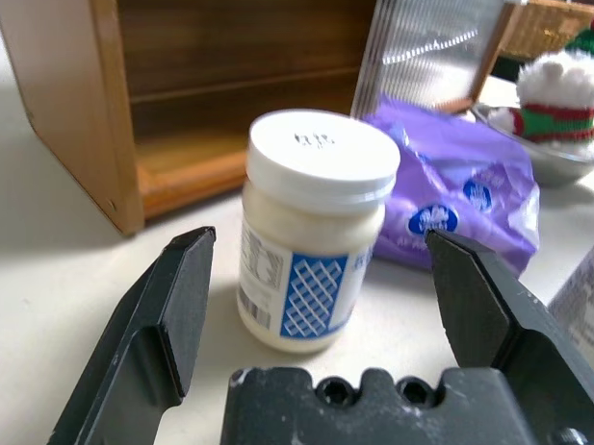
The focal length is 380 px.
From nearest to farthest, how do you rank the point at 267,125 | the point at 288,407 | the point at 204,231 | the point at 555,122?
the point at 288,407 → the point at 204,231 → the point at 267,125 → the point at 555,122

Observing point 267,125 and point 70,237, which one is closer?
point 267,125

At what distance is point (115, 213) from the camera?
224 mm

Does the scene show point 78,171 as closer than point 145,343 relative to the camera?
No

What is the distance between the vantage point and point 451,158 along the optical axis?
221 millimetres

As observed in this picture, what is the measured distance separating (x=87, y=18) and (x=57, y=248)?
0.415 ft

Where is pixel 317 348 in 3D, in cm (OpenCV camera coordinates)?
(0.9, 5.9, 17.8)

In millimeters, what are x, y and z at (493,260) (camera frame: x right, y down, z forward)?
(45, 9, 86)

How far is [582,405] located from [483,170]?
179 mm

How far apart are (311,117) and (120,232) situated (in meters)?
0.141

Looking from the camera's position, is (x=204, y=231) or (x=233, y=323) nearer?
(x=204, y=231)

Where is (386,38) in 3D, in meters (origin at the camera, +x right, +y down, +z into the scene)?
(0.067, -0.138, 0.285)

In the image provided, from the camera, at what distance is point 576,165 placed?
0.331m

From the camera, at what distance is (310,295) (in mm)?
157

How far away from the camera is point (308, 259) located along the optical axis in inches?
5.76

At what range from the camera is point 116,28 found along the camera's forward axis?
164 millimetres

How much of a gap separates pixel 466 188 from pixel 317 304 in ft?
0.372

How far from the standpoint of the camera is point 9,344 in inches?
6.54

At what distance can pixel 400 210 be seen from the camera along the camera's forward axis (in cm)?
20.9

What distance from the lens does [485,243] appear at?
0.662 feet

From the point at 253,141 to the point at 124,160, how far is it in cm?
9.1

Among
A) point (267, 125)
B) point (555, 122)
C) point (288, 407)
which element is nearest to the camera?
point (288, 407)

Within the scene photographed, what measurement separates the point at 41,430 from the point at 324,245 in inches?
4.94
